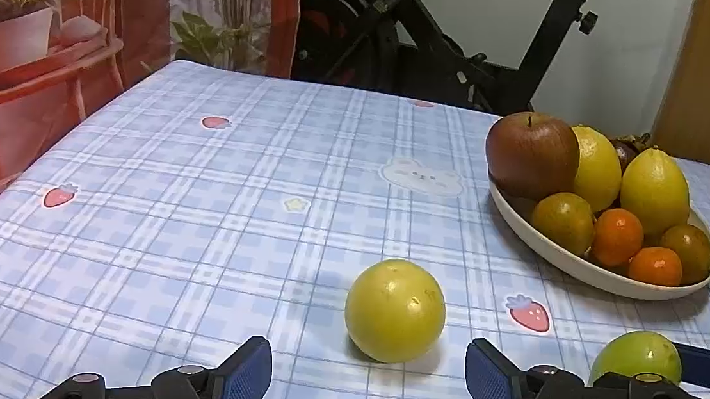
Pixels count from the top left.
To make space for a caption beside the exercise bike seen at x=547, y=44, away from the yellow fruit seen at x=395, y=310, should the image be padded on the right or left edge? right
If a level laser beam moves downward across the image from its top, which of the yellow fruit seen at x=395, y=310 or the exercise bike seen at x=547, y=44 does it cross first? the exercise bike
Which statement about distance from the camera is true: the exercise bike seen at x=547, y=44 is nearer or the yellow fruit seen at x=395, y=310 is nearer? the yellow fruit is nearer
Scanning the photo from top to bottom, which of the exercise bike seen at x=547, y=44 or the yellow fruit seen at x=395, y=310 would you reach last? the yellow fruit
